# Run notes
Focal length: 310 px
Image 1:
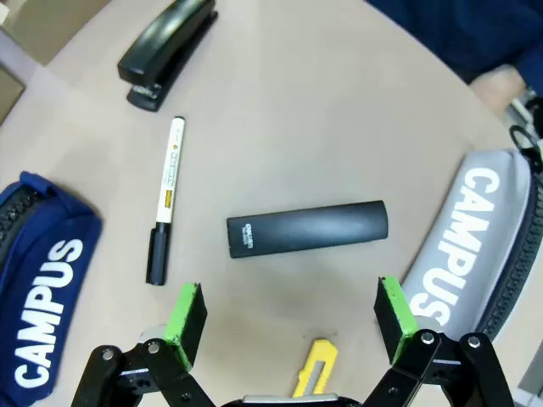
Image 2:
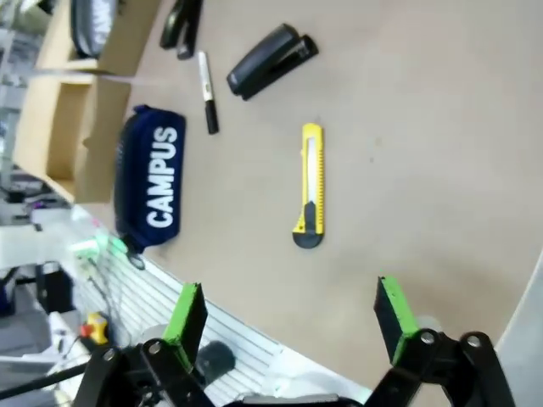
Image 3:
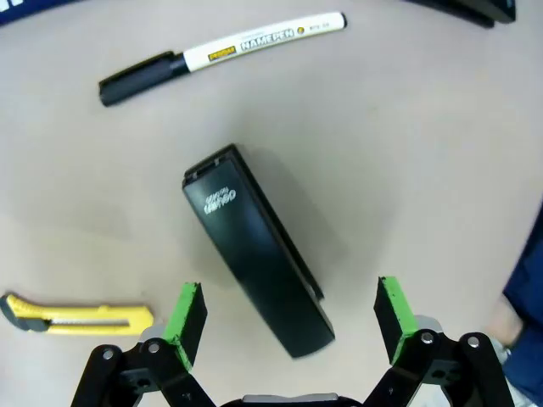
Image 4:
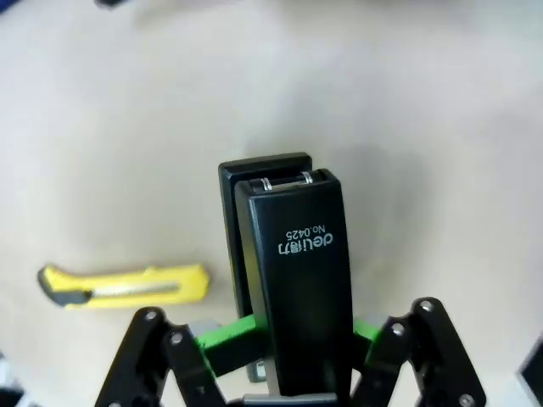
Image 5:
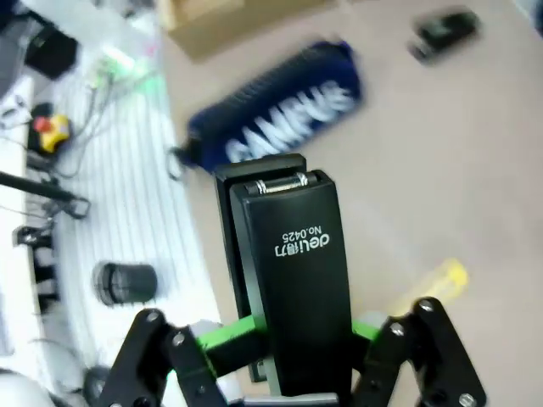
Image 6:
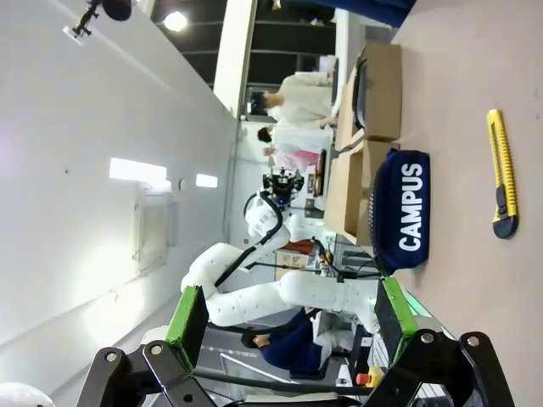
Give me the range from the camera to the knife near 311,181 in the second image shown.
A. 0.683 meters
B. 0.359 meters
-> B
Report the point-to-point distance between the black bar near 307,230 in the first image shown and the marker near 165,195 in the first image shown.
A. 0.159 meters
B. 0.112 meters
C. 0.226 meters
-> B
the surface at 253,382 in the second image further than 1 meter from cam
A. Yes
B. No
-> B
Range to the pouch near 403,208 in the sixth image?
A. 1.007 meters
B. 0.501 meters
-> B
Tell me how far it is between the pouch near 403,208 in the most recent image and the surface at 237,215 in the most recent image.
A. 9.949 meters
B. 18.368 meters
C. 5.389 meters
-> C
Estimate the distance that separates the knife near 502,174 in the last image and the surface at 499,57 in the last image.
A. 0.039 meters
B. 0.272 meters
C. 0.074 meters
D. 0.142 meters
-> D
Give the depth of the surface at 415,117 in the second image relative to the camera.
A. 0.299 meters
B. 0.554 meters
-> A
